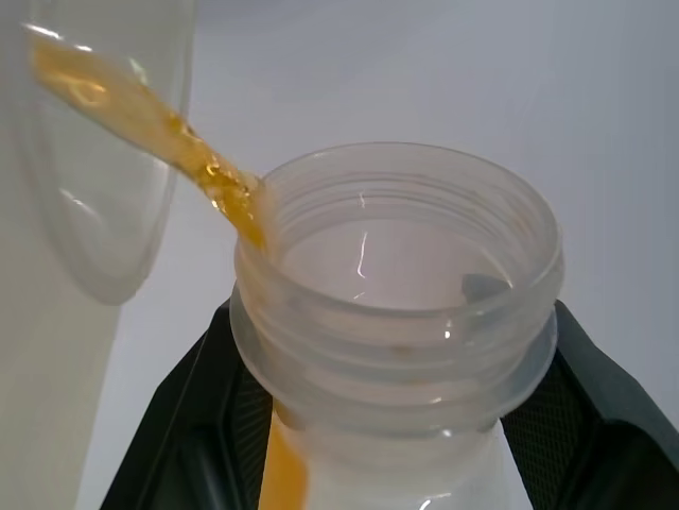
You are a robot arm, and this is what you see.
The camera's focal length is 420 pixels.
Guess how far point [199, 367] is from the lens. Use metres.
Approximately 0.066 metres
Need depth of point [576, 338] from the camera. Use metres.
Approximately 0.070 metres
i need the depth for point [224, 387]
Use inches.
Approximately 2.5 inches
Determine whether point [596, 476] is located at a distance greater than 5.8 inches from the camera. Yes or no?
No
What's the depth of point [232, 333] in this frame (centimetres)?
Approximately 6.9 centimetres
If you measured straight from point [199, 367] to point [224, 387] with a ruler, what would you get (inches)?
Approximately 0.2 inches
